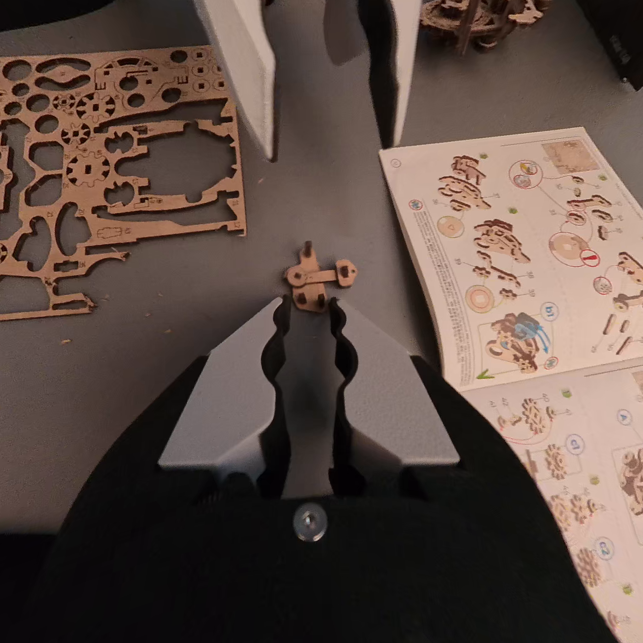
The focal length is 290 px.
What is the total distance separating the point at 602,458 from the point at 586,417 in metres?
0.021

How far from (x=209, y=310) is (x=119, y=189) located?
0.093 m

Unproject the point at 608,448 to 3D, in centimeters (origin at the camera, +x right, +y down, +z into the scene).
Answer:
(15.3, 6.8, 15.6)

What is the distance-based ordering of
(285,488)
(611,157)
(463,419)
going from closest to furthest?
1. (463,419)
2. (285,488)
3. (611,157)

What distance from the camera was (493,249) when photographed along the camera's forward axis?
0.535 ft

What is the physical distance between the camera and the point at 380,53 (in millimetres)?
118

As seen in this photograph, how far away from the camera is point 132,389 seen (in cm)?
14.6

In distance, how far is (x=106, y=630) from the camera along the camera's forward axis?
0.125 feet

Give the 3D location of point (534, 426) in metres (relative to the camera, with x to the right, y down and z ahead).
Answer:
(0.113, 0.056, 0.156)

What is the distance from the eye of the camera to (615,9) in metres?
0.205

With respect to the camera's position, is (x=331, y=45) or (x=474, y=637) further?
(x=331, y=45)

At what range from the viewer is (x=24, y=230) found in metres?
0.153

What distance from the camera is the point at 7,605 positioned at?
108 mm

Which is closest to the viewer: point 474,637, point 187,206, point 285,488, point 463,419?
point 474,637

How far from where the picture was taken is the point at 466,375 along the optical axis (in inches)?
6.12

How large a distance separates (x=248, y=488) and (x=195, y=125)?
210 mm

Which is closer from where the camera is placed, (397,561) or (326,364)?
(397,561)

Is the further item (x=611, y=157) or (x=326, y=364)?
(x=611, y=157)

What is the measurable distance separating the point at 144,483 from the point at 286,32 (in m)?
0.274

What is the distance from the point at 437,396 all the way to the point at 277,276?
0.112 meters

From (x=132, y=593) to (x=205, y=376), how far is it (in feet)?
0.167

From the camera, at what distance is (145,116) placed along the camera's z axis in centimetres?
17.8

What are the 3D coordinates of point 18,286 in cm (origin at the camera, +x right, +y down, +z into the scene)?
(-16.5, -1.9, 15.1)
